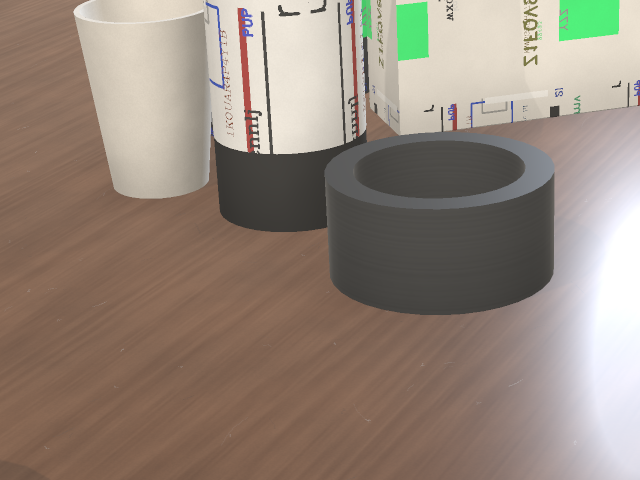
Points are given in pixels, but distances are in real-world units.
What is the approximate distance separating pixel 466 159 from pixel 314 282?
0.094m

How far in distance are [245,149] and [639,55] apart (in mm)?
277

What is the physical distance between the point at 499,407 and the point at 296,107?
0.692 feet

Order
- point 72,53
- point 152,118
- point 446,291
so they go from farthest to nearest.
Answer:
point 72,53
point 152,118
point 446,291

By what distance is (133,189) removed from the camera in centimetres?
81.0

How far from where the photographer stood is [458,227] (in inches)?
25.39

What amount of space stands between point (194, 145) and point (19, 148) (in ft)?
0.468

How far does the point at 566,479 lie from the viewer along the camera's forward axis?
0.532 meters

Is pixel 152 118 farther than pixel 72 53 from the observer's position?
No

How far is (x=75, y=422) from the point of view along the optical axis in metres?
0.588

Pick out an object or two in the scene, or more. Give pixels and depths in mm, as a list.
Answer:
- cup [150,92]: 781 mm

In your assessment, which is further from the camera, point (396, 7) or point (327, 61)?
point (396, 7)

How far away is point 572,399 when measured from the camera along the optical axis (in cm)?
58.5

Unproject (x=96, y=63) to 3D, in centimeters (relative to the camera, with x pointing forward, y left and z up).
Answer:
(78.4, 11.2, 8.9)

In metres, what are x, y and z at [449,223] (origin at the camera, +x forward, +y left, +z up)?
(0.644, -0.053, 0.007)

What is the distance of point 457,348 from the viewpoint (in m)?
0.630

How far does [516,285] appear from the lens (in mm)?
665

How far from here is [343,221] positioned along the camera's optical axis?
2.197 ft
